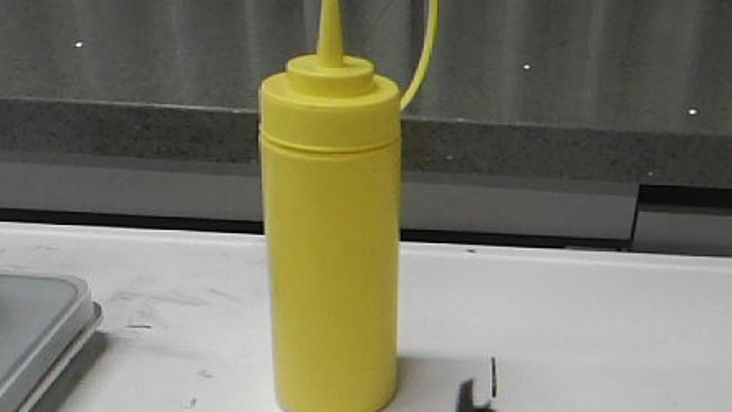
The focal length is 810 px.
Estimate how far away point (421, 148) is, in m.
0.568
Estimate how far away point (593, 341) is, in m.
0.487
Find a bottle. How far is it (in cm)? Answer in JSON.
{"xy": [330, 141], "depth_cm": 33.9}
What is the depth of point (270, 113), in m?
0.340
